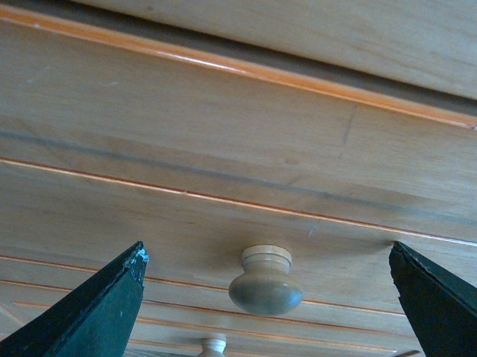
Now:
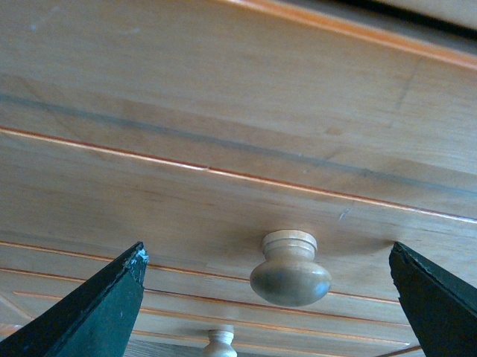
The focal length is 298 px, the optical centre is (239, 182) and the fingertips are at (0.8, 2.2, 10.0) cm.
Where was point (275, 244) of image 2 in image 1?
[251, 258]
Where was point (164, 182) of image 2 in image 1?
[148, 204]
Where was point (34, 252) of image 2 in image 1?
[32, 265]
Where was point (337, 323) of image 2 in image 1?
[323, 331]
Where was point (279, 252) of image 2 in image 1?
[255, 265]
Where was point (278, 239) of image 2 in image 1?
[254, 254]
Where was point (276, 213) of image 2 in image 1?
[251, 230]
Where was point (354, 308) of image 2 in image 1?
[337, 317]
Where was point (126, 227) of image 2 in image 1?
[117, 243]
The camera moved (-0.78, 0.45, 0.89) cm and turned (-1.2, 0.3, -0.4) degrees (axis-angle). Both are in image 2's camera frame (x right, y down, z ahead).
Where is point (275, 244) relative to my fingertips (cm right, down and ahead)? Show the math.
Same point in image 1: (251, 258)
Lens distortion: small
With the camera's turn undone = (251, 258) rotated by (1.2, -0.3, 0.4) degrees = (249, 251)
Disparity in x = 249 − 275 = -26 px
Pixels from centre = 249 − 239 = 10 px
Depth = (focal length × move right − pixels from centre × move ahead) / disparity = (298 × (-0.78) − 10 × 0.89) / (-26) = (-232.44 − 8.9) / (-26) = -241.34 / (-26) = 9.3 cm
Right of the camera = (x − centre x) × depth / focal length = (275 − 239) × 9.3 / 298 = 1.1 cm
Down from the camera = (y − centre y) × depth / focal length = (244 − 182) × 9.3 / 298 = 1.9 cm
From the fingertips = (right, down, depth) − fingertips = (1.1, 1.9, 9.3) − (0.8, 2.2, 10.0) = (0.3, -0.3, -0.7) cm
Between the fingers? yes
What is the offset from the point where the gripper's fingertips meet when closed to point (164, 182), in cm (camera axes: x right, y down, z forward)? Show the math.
Same point in image 1: (148, 204)
Lens distortion: small
With the camera's turn undone = (148, 204) rotated by (1.2, -0.3, 0.4) degrees = (146, 197)
Disparity in x = 146 − 164 = -18 px
Pixels from centre = 146 − 239 = -93 px
Depth = (focal length × move right − pixels from centre × move ahead) / disparity = (298 × (-0.78) − (-93) × 0.89) / (-18) = (-232.44 − (-82.77)) / (-18) = -149.67 / (-18) = 8.3 cm
Right of the camera = (x − centre x) × depth / focal length = (164 − 239) × 8.3 / 298 = -2.1 cm
Down from the camera = (y − centre y) × depth / focal length = (182 − 182) × 8.3 / 298 = 0.0 cm
From the fingertips = (right, down, depth) − fingertips = (-2.1, 0.0, 8.3) − (0.8, 2.2, 10.0) = (-2.9, -2.2, -1.7) cm
Between the fingers? no
